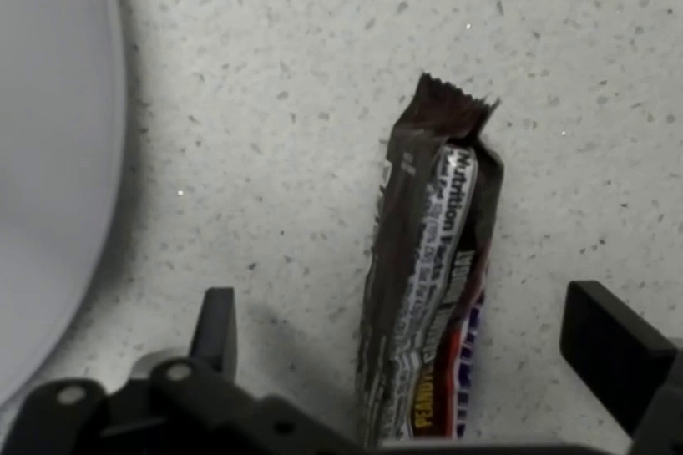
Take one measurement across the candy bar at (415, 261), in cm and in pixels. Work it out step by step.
Physical span ≈ 3.0 cm
Edges: (371, 255), (486, 273)
Span in the image = sqrt((486 - 371)^2 + (273 - 255)^2) = 116 px
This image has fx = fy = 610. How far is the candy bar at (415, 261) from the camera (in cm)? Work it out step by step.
Depth = focal length * physical span / span in the image = 610 * 3.0 / 116 = 15.8 cm
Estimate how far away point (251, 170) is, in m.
0.172
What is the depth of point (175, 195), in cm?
17.5
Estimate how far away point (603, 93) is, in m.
0.162
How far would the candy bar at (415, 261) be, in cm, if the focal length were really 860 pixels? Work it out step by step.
Depth = focal length * physical span / span in the image = 860 * 3.0 / 116 = 22.2 cm
